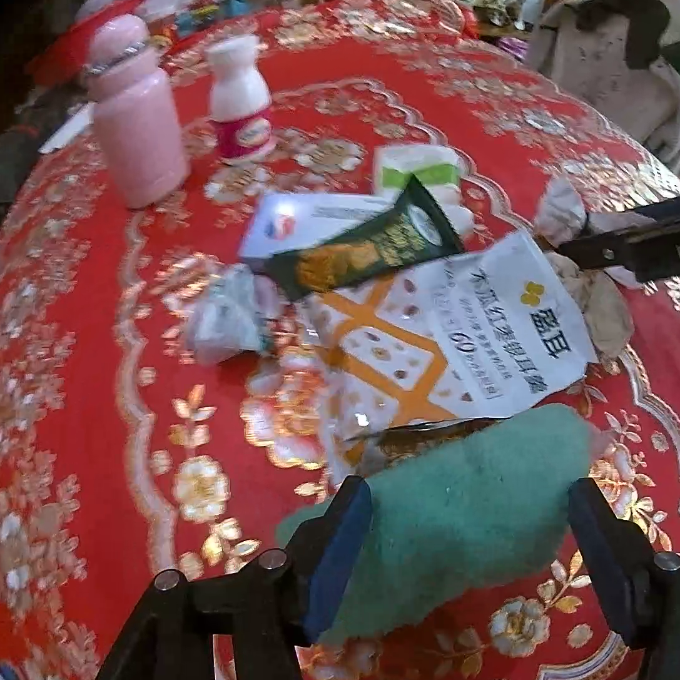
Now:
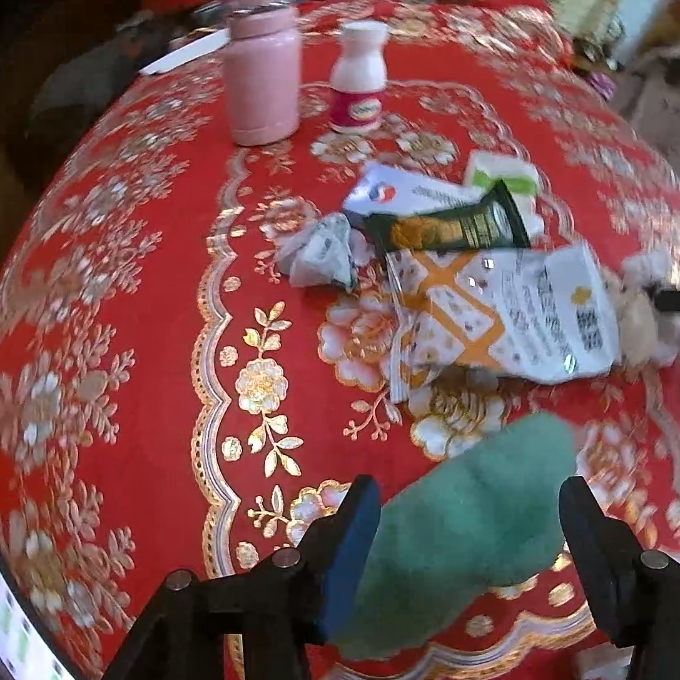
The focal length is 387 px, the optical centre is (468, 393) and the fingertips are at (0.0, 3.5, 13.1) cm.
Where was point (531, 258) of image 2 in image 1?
[463, 263]
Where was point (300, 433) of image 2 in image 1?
[253, 534]
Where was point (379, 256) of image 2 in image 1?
[291, 302]
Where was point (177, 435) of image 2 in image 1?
[137, 560]
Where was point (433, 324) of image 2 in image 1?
[356, 384]
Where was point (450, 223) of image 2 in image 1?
[361, 245]
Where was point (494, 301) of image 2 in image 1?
[429, 328]
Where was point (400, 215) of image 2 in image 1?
[303, 249]
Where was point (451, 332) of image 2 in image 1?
[380, 388]
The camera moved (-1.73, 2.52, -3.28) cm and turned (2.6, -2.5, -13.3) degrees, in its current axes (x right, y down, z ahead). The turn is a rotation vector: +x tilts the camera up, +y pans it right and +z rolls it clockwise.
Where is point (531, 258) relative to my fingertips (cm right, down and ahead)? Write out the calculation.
Same point in image 1: (463, 263)
Lens distortion: too large to triangulate
Depth: about 21.1 cm
Right of the camera: about 3.6 cm
Down from the camera: about -7.7 cm
Offset = (right, down, depth) - fingertips = (3.6, -7.7, 21.1) - (0.0, 3.5, 13.1) = (3.6, -11.2, 8.0) cm
If I closed now, would that point be between the fingertips? no
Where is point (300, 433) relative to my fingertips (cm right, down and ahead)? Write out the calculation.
Same point in image 1: (253, 534)
Lens distortion: too large to triangulate
Depth: about 17.5 cm
Right of the camera: about -8.2 cm
Down from the camera: about 2.0 cm
Offset = (right, down, depth) - fingertips = (-8.2, 2.0, 17.5) - (0.0, 3.5, 13.1) = (-8.2, -1.5, 4.4) cm
If I closed now, would that point be between the fingertips? no
